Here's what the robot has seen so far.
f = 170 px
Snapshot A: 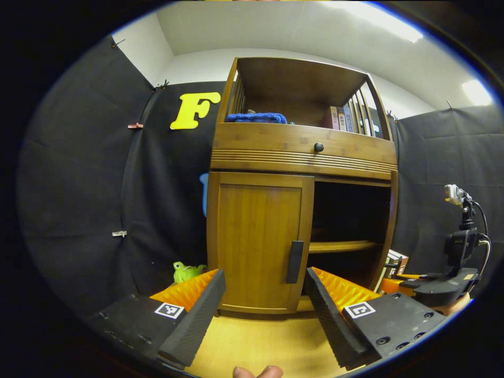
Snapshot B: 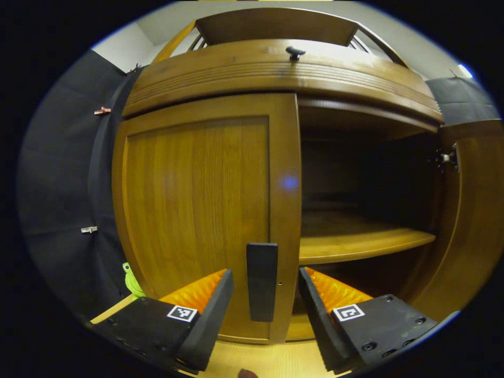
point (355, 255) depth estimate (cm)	18
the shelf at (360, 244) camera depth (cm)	21
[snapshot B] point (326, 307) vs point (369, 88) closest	point (326, 307)
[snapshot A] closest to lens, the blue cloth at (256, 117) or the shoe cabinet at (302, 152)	shoe cabinet
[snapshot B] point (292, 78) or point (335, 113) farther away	point (335, 113)
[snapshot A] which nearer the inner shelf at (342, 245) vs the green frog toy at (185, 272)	inner shelf
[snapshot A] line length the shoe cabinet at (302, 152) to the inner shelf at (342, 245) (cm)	34
